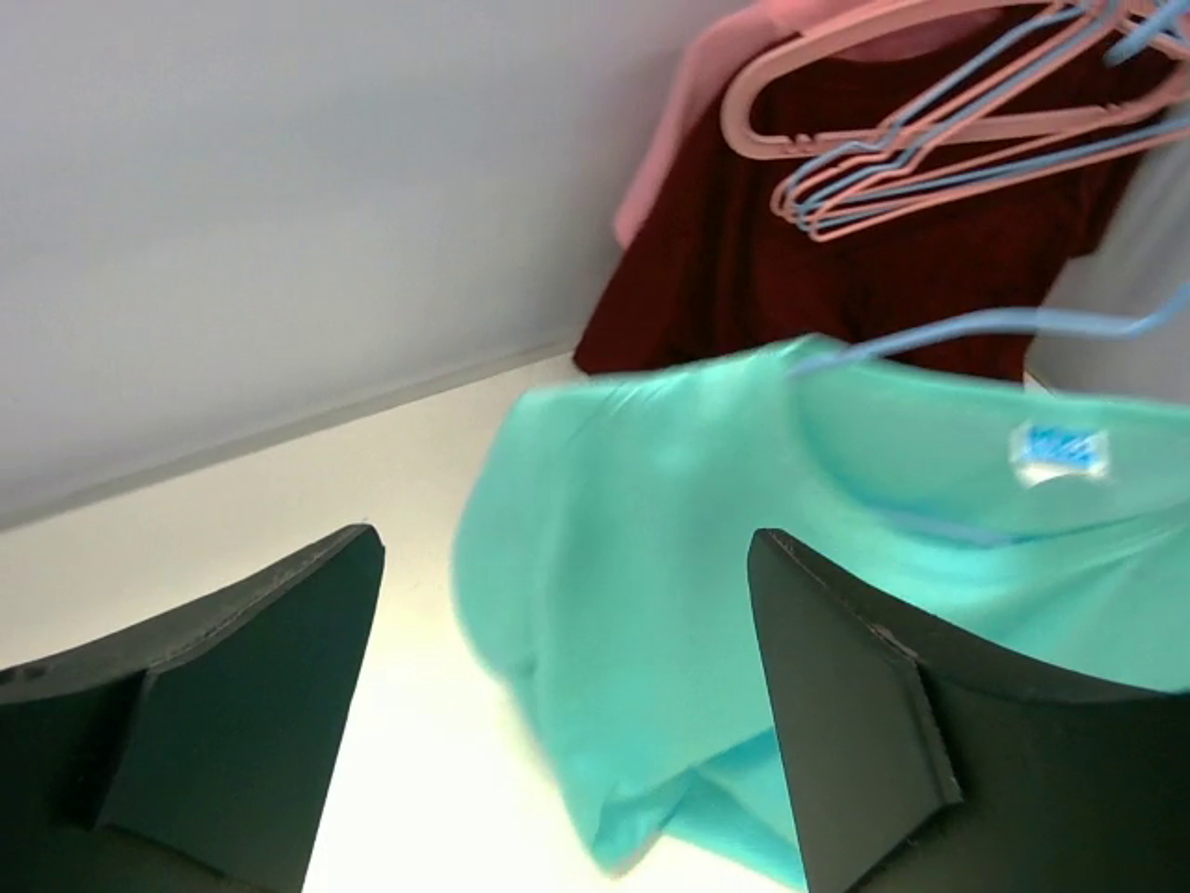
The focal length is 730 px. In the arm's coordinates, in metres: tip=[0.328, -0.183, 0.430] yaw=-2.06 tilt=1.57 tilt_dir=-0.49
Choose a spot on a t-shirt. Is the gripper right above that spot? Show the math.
T-shirt: pixel (625, 492)
Spot straight below the gripper: (537, 883)
Gap right in the picture: about 0.030 m
Gap up in the picture: about 0.104 m
Picture right, in the arm's axes = (cos(yaw), sin(yaw)) = (cos(-2.06), sin(-2.06)) = (-0.470, -0.883)
Picture up, in the arm's axes = (-sin(yaw), cos(yaw)) = (0.883, -0.470)
Move = gap right * picture right + gap up * picture up = 0.030 * (-0.470, -0.883) + 0.104 * (0.883, -0.470) = (0.078, -0.075) m
Target = tip + move = (0.328, -0.183) + (0.078, -0.075) = (0.406, -0.258) m
Length of the move = sqrt(0.078^2 + (-0.075)^2) = 0.108 m
Lined up (within 0.02 m)? 0.108 >= 0.02, so no
